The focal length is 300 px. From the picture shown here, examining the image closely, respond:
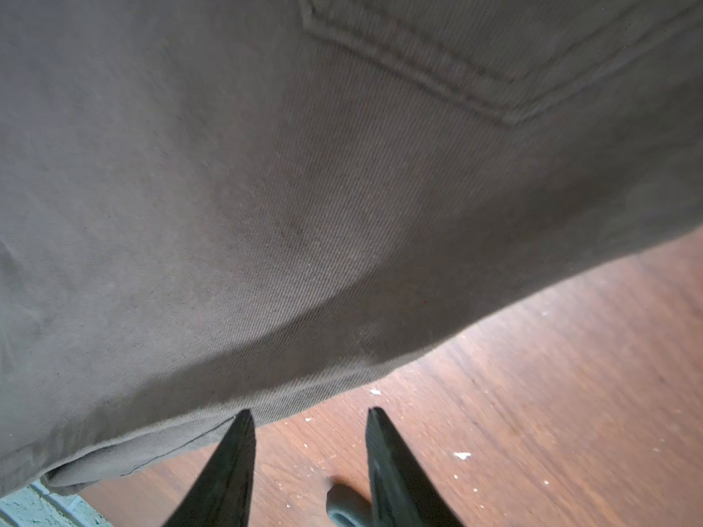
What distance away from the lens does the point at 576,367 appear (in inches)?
4.90

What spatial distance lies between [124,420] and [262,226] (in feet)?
0.603

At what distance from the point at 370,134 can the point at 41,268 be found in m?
0.202

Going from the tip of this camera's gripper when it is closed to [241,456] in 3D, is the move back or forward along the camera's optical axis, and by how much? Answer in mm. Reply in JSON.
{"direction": "back", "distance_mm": 22}

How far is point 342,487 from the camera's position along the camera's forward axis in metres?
0.204

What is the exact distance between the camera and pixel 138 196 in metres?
0.122

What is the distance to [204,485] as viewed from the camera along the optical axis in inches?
2.39

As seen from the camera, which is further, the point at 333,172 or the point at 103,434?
the point at 103,434

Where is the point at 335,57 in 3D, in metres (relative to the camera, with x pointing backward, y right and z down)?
(-0.090, -0.005, -0.059)

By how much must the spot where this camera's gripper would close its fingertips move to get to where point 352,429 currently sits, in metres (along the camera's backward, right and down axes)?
(-0.080, 0.010, 0.041)

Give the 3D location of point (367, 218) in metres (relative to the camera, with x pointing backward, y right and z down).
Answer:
(-0.111, 0.005, -0.016)

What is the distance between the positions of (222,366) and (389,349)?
0.093m

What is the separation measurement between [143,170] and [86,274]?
0.258ft

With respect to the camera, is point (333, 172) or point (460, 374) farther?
point (460, 374)

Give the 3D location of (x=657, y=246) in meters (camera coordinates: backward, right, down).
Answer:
(-0.098, 0.090, -0.005)

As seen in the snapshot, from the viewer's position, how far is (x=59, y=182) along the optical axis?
0.127m

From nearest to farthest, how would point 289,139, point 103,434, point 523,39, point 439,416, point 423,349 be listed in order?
point 523,39 → point 289,139 → point 423,349 → point 439,416 → point 103,434

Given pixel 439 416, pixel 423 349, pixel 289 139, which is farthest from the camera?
pixel 439 416

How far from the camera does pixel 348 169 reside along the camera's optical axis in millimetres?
104

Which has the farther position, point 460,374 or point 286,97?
point 460,374

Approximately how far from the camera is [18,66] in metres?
0.108

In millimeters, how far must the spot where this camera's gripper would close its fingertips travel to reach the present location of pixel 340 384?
56

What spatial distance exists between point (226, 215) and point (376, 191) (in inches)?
2.45

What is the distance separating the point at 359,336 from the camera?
0.132 m

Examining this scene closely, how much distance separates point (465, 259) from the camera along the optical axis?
0.112 meters

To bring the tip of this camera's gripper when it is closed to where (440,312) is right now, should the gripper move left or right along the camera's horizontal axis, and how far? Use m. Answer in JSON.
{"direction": "right", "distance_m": 0.045}
